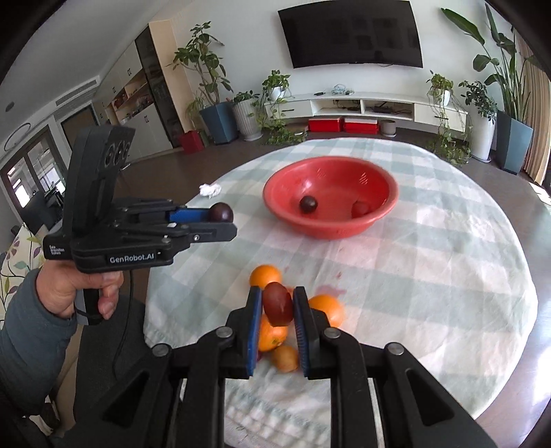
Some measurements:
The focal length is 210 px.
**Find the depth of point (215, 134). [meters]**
Its depth is about 2.431 meters.

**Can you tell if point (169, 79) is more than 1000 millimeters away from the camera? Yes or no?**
Yes.

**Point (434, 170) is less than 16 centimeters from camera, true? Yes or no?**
No.

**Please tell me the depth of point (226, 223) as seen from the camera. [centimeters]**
Roughly 17.8 centimeters from the viewpoint.

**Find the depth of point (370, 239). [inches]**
10.6 inches, roughly.

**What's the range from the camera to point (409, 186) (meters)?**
That's 0.337 meters.

